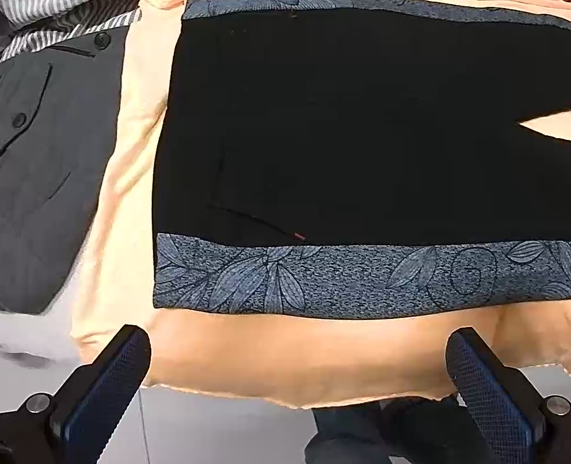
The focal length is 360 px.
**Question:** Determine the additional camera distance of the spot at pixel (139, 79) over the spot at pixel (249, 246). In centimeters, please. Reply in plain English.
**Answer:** By about 5.6cm.

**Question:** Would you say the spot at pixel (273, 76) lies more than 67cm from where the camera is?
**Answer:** No

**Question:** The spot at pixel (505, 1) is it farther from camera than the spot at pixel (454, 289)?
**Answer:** Yes

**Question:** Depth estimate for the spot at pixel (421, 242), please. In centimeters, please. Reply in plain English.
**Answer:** That's 28.8cm.

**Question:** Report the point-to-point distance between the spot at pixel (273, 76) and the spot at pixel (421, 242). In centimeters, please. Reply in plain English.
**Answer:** Roughly 21.1cm in a straight line.

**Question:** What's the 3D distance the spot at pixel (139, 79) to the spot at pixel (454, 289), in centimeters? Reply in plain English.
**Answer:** I'd say 39.6cm.

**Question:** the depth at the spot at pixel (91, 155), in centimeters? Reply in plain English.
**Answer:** The depth is 35.1cm.

